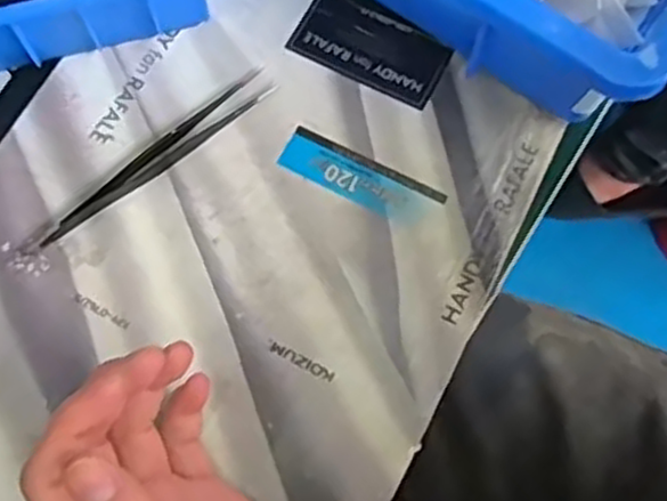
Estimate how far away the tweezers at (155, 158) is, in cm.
37.2
